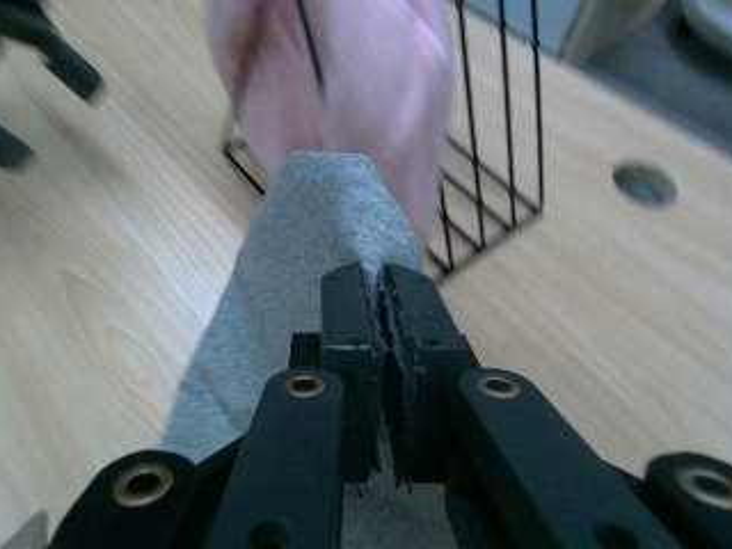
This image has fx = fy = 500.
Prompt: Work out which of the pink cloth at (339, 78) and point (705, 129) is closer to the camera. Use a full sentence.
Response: Between point (705, 129) and the pink cloth at (339, 78), the nearer to the camera turns out to be the pink cloth at (339, 78).

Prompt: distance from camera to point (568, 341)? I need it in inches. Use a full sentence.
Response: As far as I can tell, point (568, 341) is 12.4 inches from the camera.

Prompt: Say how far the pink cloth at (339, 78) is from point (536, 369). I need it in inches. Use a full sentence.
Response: distance from the pink cloth at (339, 78) to point (536, 369) is roughly 7.9 inches

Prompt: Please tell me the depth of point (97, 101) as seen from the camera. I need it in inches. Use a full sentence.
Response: In camera coordinates, point (97, 101) has a depth of 15.9 inches.

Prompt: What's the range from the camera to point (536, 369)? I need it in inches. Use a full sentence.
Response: The depth at point (536, 369) is 11.9 inches.

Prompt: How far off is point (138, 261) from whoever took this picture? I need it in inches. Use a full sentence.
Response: The depth at point (138, 261) is 12.5 inches.

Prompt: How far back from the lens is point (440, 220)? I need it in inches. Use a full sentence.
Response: The distance from the camera to point (440, 220) is 14.2 inches.

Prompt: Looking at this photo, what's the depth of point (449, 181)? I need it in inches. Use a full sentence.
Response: The photo places point (449, 181) at a depth of 15.1 inches.

